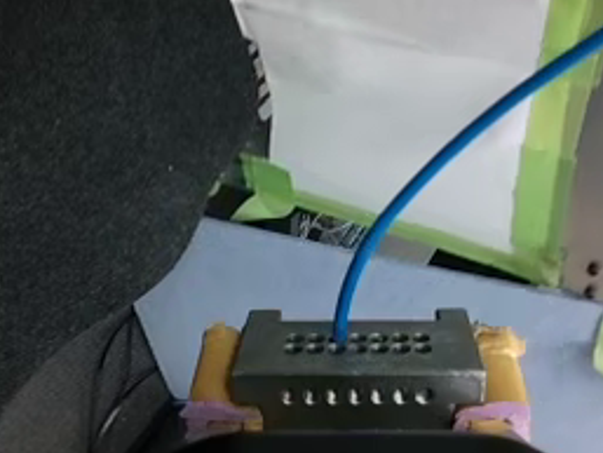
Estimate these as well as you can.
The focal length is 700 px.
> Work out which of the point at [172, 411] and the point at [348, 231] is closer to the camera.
The point at [348, 231]
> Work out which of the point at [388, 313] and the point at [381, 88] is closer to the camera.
The point at [381, 88]
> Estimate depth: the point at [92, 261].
~54.3 centimetres
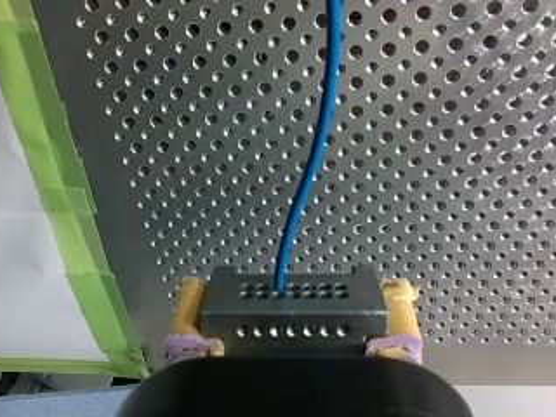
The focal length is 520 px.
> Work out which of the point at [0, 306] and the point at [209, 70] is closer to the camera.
The point at [209, 70]
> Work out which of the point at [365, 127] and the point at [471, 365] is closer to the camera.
The point at [365, 127]
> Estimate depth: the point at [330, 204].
~39.8 centimetres
